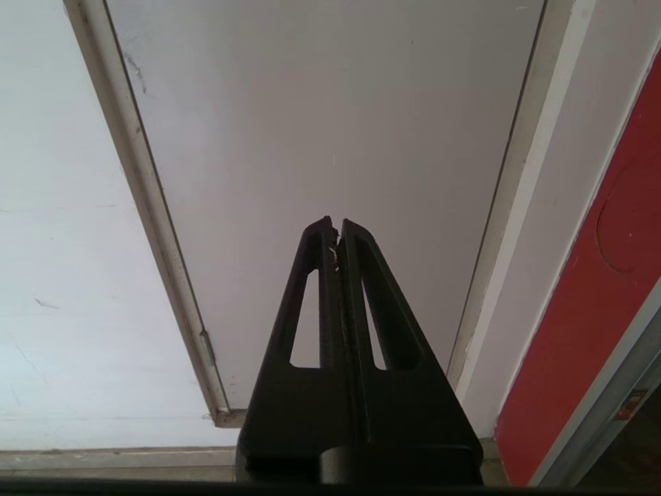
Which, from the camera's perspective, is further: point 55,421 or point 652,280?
point 55,421

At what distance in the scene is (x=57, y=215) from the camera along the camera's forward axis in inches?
25.59

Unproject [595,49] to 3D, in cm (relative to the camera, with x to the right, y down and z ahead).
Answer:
(30.4, -22.9, 54.1)

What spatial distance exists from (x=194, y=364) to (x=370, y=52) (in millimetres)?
688

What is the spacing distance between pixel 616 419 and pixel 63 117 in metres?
0.914

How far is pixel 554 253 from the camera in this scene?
74.1cm

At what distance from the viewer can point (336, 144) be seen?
634 millimetres

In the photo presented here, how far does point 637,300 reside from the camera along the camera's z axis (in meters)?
0.592

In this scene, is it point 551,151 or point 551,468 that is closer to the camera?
point 551,151

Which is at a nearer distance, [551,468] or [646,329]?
[646,329]

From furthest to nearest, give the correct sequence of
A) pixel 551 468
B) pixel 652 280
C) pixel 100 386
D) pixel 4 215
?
pixel 100 386
pixel 551 468
pixel 4 215
pixel 652 280

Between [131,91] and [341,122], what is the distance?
0.919 ft

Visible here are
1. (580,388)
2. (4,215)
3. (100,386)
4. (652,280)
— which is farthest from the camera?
(100,386)

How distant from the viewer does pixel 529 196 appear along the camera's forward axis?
0.677m

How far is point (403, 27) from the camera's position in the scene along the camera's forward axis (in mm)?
544

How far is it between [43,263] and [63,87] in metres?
0.325

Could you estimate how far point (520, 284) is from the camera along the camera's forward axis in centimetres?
78.4

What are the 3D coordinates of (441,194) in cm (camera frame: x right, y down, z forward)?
(16.6, -8.2, 70.1)

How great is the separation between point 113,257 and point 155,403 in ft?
1.477

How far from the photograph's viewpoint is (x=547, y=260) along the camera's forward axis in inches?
29.50

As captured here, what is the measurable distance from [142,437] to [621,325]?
3.464 feet

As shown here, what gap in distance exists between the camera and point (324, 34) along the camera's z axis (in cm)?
54.1

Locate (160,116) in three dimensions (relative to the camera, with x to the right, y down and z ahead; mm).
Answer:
(-231, -179, 592)
